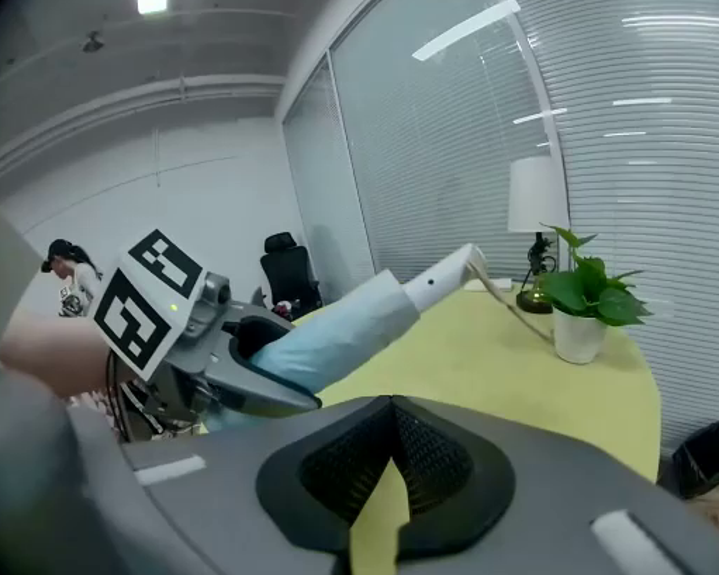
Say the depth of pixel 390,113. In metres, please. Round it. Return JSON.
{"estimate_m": 0.88}
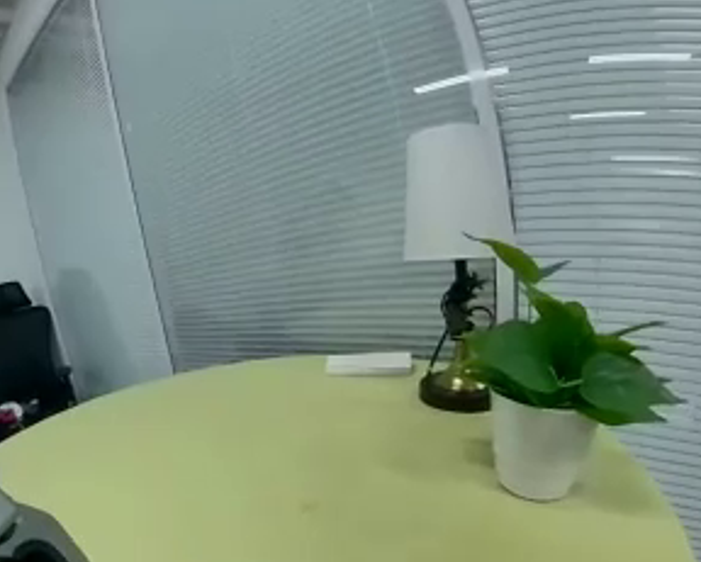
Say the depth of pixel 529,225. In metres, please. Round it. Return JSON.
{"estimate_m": 0.72}
